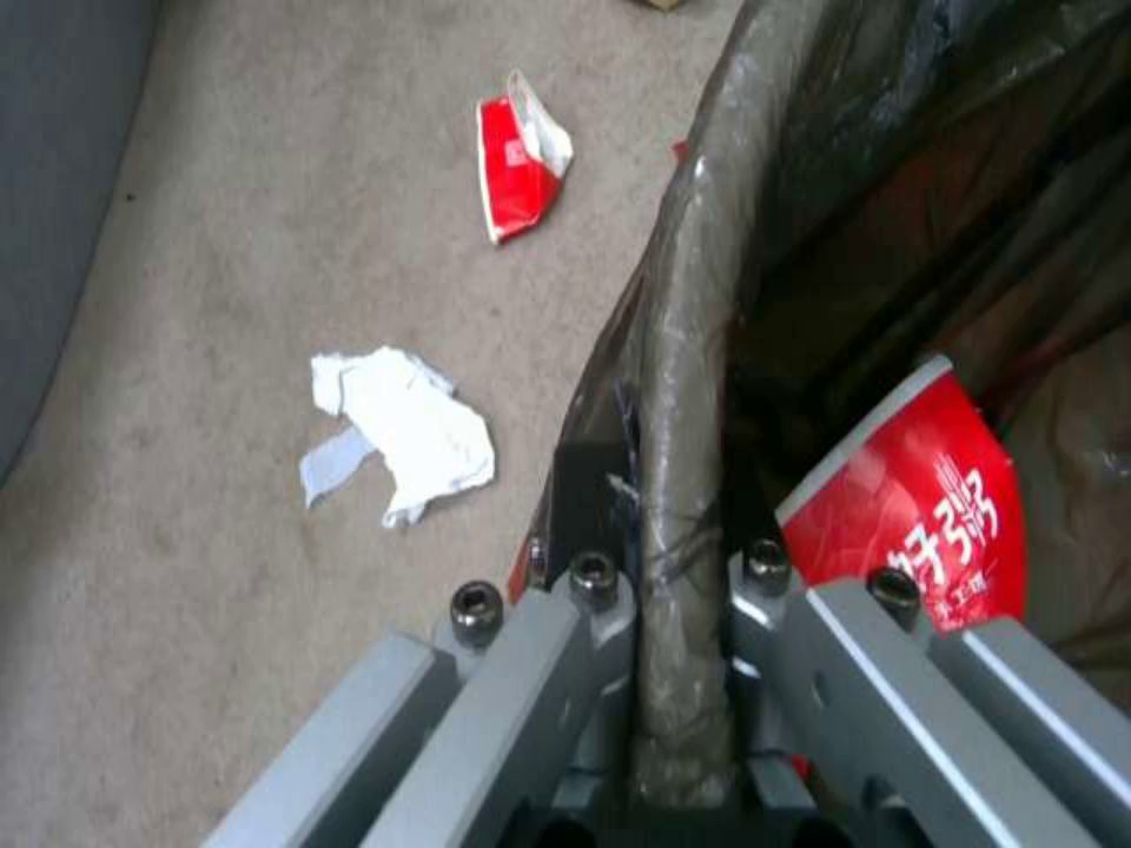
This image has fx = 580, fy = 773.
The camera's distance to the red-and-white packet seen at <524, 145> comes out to 62.4 cm.
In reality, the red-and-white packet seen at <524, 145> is 10.5 cm wide.
